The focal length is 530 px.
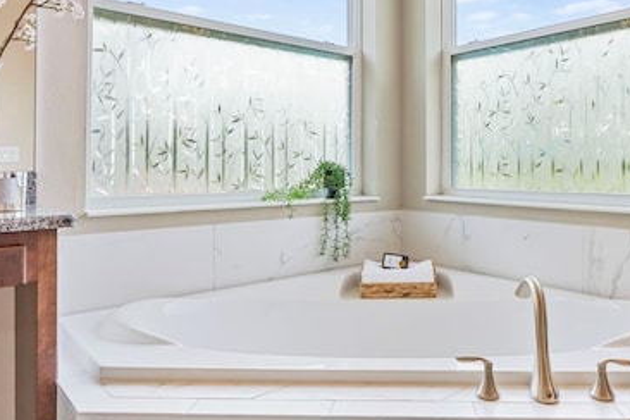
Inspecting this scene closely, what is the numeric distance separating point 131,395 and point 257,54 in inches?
63.5

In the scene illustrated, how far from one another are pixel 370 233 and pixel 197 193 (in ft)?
2.86

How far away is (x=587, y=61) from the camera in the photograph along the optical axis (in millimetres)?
2018

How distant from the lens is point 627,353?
1.31 meters

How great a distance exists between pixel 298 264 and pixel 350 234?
307mm

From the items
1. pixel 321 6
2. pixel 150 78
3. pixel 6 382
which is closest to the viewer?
pixel 6 382

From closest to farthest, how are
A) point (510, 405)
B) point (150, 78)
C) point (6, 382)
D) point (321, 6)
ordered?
1. point (510, 405)
2. point (6, 382)
3. point (150, 78)
4. point (321, 6)

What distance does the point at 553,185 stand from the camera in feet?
7.18

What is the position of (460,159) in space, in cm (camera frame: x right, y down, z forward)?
(75, -26, 262)

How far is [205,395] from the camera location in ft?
4.28

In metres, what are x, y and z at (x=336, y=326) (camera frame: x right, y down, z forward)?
(0.10, 0.46, 2.16)

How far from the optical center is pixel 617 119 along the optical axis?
6.33 ft

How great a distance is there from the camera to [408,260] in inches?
99.4

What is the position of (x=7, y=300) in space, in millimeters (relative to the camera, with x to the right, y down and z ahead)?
(-916, 268, 1825)

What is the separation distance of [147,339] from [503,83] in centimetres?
183

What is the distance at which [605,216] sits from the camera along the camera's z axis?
1.88m

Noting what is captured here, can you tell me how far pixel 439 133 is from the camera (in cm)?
267

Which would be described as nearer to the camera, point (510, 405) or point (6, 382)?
point (510, 405)

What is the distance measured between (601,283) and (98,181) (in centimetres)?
192

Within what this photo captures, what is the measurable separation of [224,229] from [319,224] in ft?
1.50

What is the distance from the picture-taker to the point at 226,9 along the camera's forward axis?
2370 millimetres

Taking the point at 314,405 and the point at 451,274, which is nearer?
the point at 314,405

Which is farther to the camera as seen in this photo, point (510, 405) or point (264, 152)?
point (264, 152)
